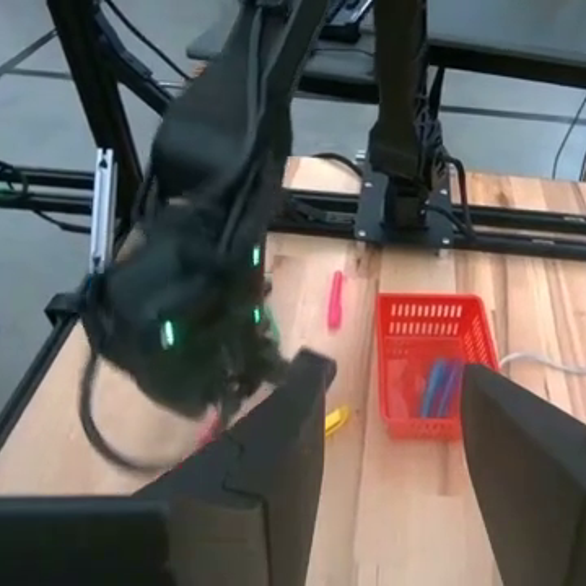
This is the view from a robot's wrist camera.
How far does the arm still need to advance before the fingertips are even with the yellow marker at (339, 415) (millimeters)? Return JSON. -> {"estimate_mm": 344}
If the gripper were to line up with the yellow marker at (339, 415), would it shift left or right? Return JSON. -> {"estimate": "left"}
